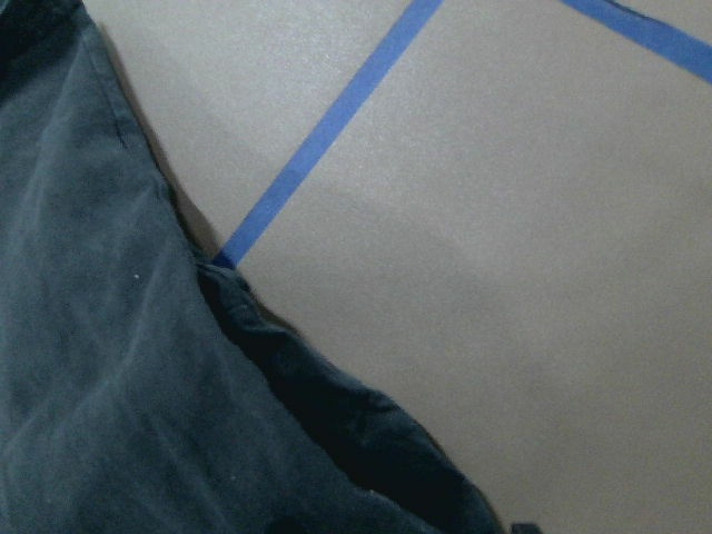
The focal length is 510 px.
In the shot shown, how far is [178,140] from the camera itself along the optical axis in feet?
0.711

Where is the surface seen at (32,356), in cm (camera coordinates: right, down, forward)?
(-12.2, 3.4, 19.3)

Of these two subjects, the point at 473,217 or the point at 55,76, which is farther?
the point at 55,76

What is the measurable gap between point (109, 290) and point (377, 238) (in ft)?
0.323

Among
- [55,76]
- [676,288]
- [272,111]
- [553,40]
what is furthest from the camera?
[55,76]

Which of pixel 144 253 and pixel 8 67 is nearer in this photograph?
pixel 144 253

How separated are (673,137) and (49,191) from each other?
22.2 centimetres

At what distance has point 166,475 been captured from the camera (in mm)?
162

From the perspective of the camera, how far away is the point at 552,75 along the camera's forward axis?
0.171 meters

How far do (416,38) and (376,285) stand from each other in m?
0.092

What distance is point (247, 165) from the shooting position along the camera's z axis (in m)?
0.204

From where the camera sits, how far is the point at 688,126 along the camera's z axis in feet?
0.512

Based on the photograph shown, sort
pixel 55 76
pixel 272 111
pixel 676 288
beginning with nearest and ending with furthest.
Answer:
pixel 676 288, pixel 272 111, pixel 55 76

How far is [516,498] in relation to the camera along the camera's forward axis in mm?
157

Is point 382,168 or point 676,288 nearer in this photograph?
point 676,288

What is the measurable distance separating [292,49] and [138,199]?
0.084 metres

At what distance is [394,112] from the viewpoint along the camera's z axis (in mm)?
187

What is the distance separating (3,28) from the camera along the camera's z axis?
230mm

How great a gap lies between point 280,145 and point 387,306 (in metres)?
0.077

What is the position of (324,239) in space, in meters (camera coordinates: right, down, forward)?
(-0.012, -0.009, 0.189)

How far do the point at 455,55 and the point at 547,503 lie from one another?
151 millimetres

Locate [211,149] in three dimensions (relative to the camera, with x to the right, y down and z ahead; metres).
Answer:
(-0.060, -0.047, 0.211)

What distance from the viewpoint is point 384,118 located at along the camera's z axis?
188 millimetres
